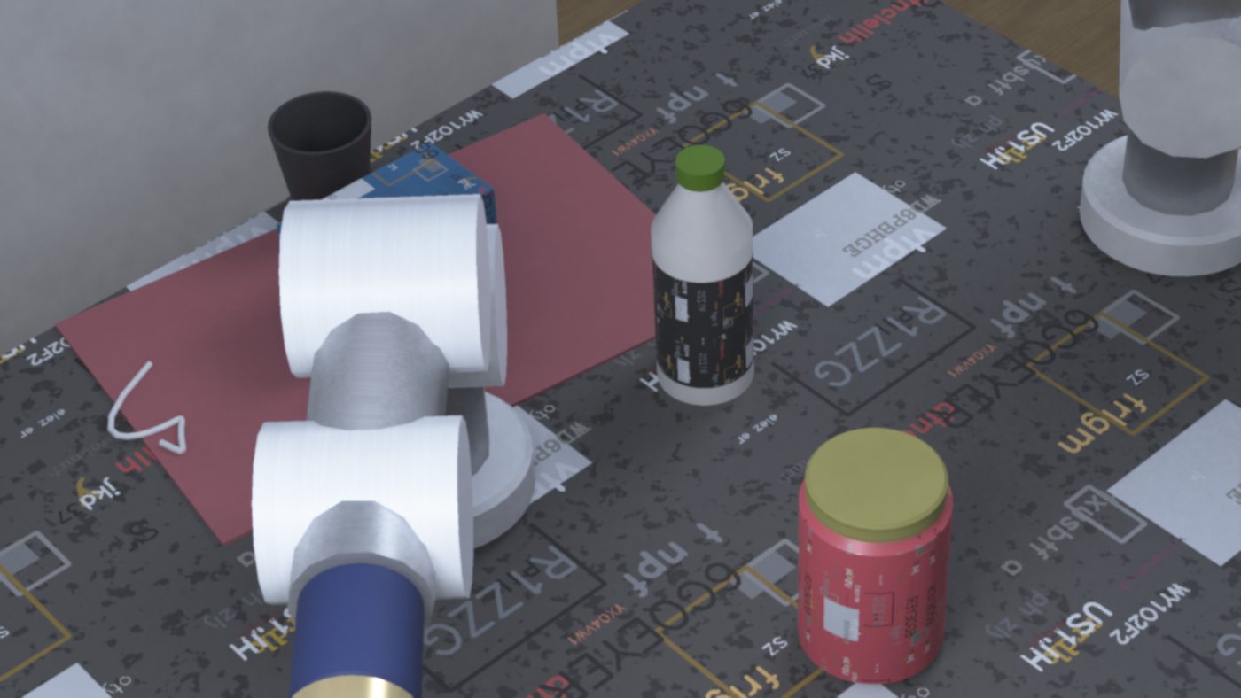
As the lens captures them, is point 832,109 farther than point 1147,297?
Yes

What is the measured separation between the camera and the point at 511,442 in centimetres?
157.6

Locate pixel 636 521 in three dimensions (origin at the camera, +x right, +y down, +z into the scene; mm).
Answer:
(10, 107, 1574)

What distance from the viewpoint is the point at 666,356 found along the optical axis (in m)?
1.64

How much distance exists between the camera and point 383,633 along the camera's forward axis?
3.964 ft

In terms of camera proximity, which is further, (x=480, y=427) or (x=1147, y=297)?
(x=1147, y=297)

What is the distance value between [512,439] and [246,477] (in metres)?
0.18

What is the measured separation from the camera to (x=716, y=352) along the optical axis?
63.70 inches

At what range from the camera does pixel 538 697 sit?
1473mm

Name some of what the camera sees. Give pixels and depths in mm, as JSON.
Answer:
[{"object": "bottle", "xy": [703, 284], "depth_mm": 1578}, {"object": "cup", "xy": [321, 143], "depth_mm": 1798}]

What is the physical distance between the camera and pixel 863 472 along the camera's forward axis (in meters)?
1.41

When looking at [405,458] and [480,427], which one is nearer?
[405,458]

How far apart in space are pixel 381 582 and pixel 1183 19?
0.69 m

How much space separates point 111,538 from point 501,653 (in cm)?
26.9

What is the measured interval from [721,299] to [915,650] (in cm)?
26.8

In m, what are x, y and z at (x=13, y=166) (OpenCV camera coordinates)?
(-0.497, -0.149, 2.070)

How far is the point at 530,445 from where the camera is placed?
1.58 metres

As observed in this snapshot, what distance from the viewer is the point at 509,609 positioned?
5.000 feet
